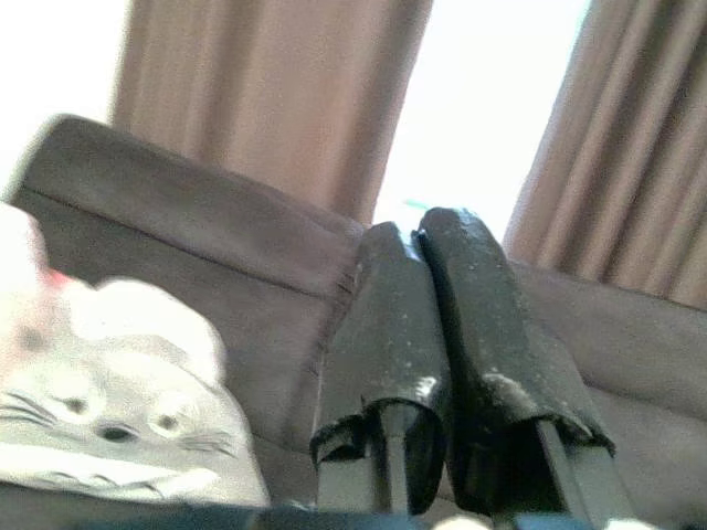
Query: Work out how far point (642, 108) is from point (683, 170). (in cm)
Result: 16.9 centimeters
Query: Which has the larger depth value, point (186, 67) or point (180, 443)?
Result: point (186, 67)
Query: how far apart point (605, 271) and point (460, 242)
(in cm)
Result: 117.7 centimeters
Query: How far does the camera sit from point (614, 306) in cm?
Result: 92.7 centimeters
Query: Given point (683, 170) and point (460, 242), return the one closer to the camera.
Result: point (460, 242)
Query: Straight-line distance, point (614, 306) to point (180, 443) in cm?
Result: 85.6 centimeters
